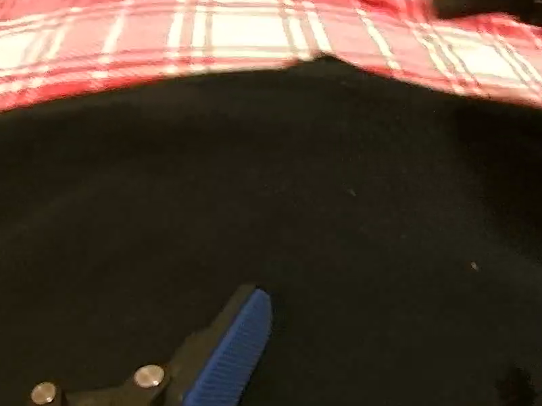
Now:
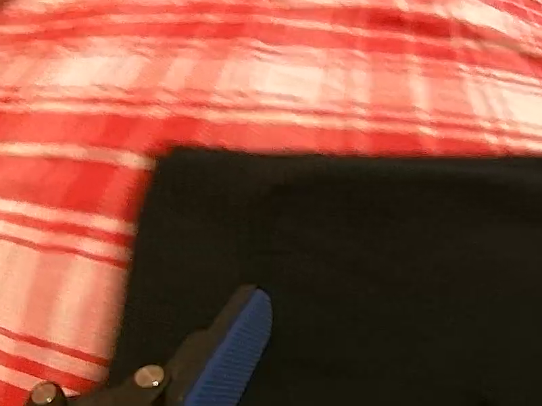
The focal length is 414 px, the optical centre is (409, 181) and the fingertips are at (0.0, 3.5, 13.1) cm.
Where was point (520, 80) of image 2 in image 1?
[250, 3]
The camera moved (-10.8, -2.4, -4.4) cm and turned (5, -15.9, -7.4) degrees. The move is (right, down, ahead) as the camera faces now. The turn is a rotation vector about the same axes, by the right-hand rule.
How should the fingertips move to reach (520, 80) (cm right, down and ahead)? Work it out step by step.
In image 1: (250, 3)
Lens distortion: too large to triangulate
Depth by eye: about 31.4 cm
Right of the camera: about 8.8 cm
Down from the camera: about -8.0 cm
From the fingertips = (right, down, depth) - fingertips = (8.8, -8.0, 31.4) - (0.0, 3.5, 13.1) = (8.8, -11.5, 18.3) cm
Would closing now pinch that exact spot? no
